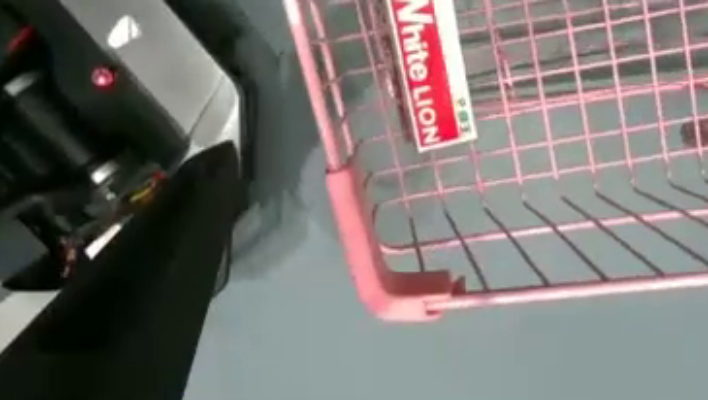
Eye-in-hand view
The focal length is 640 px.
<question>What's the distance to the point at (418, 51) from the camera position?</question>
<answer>34.3 centimetres</answer>
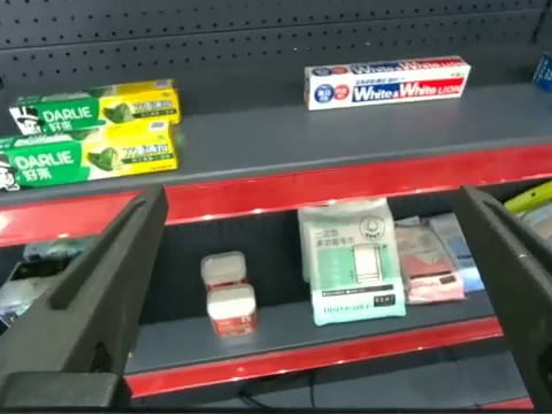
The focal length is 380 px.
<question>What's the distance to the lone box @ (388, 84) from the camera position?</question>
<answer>47.5 centimetres</answer>
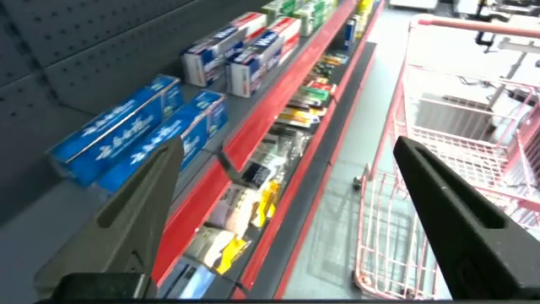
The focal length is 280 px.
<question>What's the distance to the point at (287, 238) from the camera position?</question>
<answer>113.3 centimetres</answer>
